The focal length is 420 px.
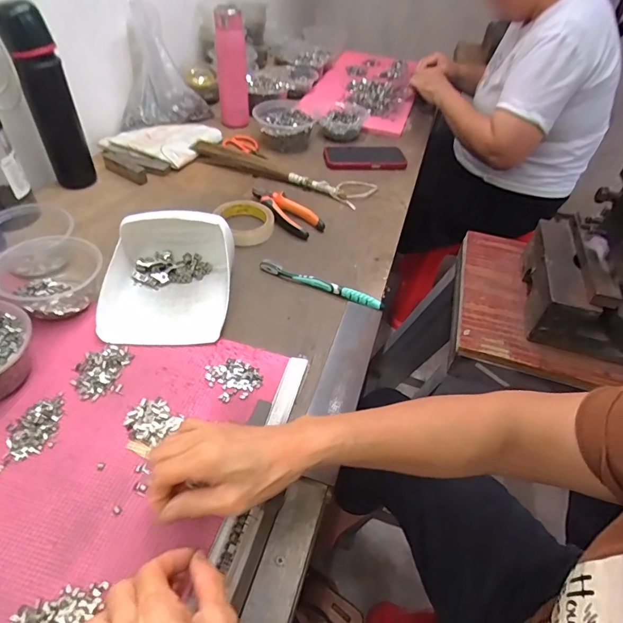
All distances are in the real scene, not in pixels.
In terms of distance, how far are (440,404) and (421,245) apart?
3.111ft

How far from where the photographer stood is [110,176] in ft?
2.513

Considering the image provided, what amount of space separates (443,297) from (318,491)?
553mm

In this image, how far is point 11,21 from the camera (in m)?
0.569

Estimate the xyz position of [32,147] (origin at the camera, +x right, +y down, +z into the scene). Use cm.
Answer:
(-47.2, -27.8, 71.0)

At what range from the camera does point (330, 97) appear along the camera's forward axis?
1096 millimetres

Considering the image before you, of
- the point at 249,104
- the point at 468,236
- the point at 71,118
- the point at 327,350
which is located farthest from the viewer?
the point at 249,104

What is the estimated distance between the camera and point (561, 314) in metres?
0.560

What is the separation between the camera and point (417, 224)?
1493 mm

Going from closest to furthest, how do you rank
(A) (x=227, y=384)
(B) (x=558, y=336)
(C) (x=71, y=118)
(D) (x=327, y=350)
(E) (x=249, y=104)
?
(A) (x=227, y=384), (D) (x=327, y=350), (B) (x=558, y=336), (C) (x=71, y=118), (E) (x=249, y=104)

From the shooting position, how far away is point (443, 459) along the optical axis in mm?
372

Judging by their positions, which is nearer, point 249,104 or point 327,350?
point 327,350

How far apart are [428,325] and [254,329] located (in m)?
0.522

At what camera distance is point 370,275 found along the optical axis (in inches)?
24.79

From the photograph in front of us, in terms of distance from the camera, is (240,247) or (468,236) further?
(468,236)

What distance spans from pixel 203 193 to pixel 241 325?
332 millimetres

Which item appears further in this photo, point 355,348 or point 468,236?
point 468,236

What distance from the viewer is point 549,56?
0.894m

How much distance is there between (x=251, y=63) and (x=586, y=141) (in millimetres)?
849

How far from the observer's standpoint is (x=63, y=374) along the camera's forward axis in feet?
1.504

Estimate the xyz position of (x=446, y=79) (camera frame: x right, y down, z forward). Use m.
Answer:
(0.354, -0.606, 1.097)

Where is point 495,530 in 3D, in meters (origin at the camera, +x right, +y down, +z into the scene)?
(0.225, 0.268, 0.514)

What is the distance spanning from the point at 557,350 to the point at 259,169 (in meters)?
0.595
